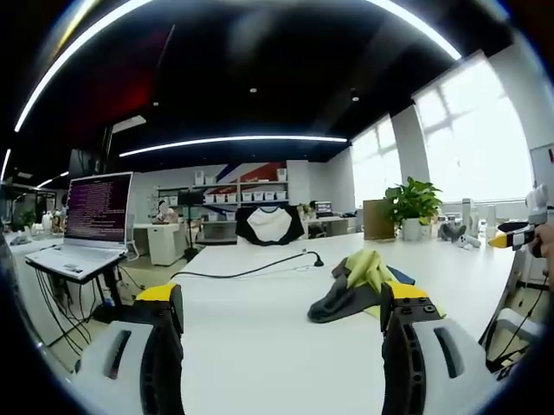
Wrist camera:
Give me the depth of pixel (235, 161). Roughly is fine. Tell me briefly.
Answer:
Pixel (235, 161) lies at roughly 5.39 m from the camera.
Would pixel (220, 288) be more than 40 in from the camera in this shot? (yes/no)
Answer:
No
